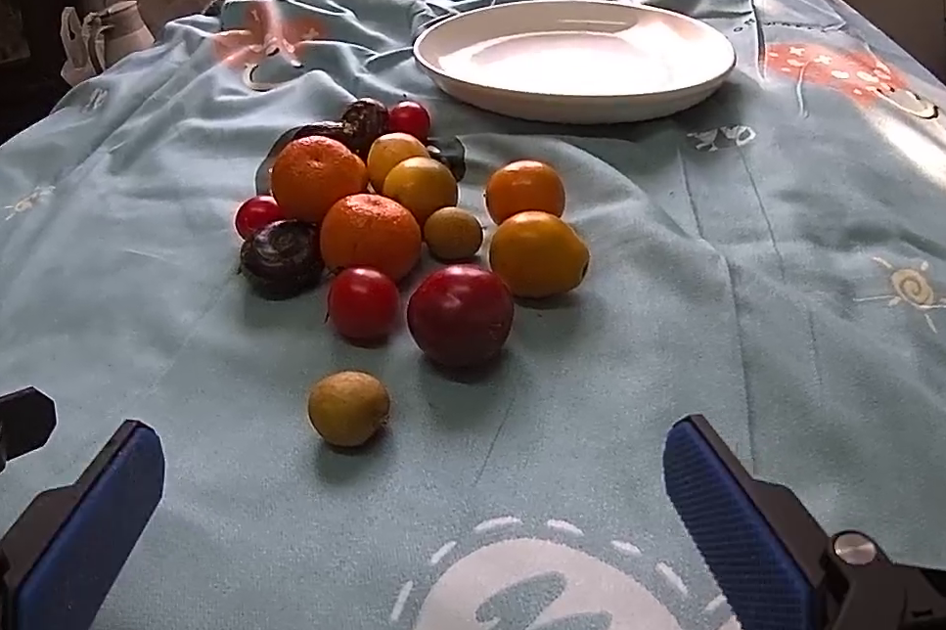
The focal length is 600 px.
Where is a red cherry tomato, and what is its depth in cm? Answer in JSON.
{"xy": [362, 299], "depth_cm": 24.1}
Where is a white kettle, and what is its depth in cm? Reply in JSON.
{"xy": [107, 35], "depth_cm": 109.7}
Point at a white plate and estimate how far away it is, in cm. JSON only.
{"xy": [552, 57], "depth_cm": 48.8}
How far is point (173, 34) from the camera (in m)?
0.640
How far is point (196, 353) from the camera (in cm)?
25.7
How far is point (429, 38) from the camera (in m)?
0.491
